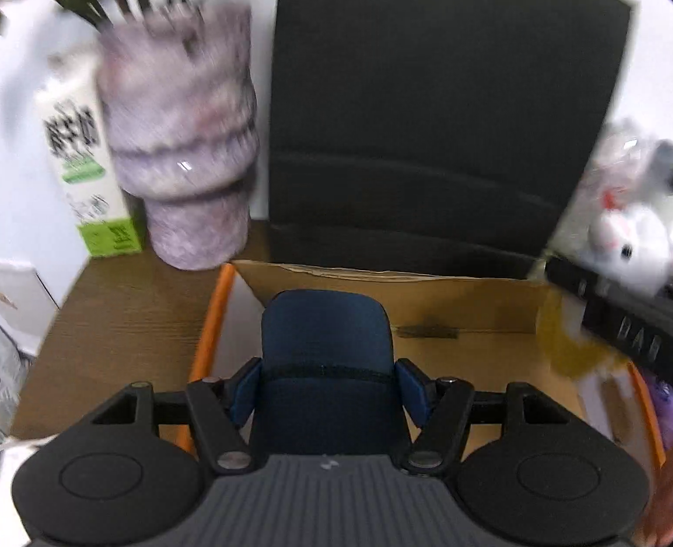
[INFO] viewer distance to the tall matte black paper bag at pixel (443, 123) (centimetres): 19.9
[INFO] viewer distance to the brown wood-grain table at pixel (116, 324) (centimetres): 24.4
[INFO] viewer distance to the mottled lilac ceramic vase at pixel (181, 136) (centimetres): 19.3
